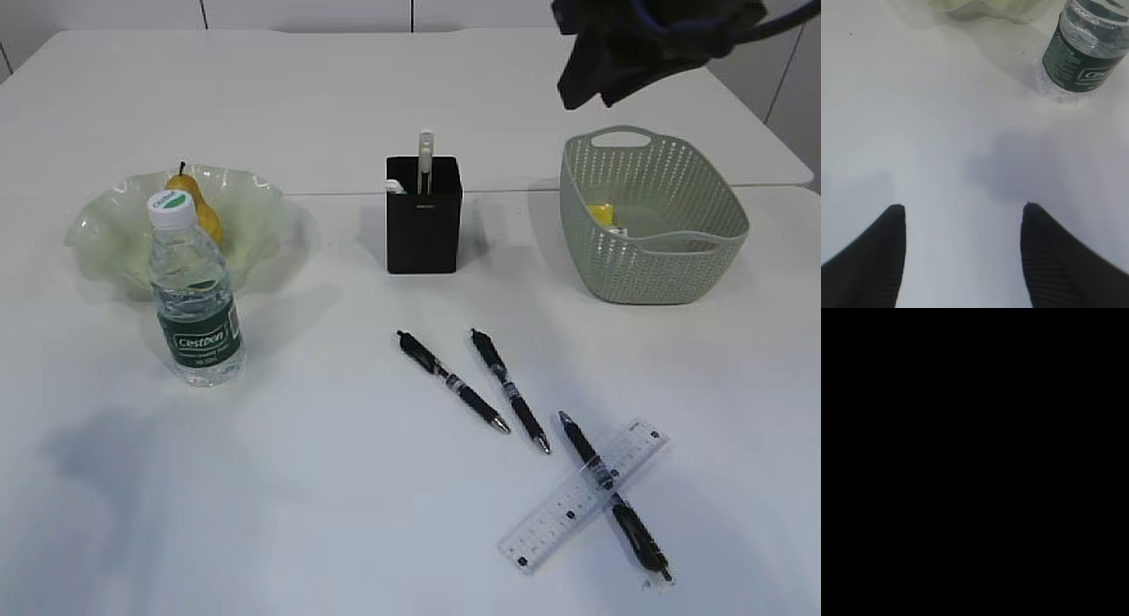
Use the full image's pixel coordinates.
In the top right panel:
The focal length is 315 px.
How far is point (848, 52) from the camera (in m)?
0.34
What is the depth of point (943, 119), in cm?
31.0
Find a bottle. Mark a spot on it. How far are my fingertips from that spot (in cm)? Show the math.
Where the fingertips would meet: at (963, 227), depth: about 12.0 cm
Bottle: at (1091, 52), depth: about 23.5 cm
Ahead = object depth - fingertip depth = 23.5 - 12.0 = 11.5 cm
Right of the fingertips: about 9.7 cm
Down from the fingertips: about -9.9 cm
Straight-line distance = sqrt(ahead^2 + right^2 + down^2) = sqrt(11.5^2 + 9.7^2 + (-9.9)^2) = 18.0 cm
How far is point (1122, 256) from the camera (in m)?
0.27
